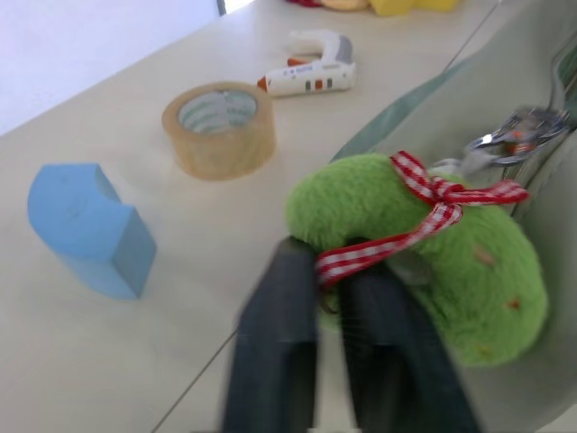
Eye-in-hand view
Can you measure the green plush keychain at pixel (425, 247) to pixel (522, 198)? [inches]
0.9
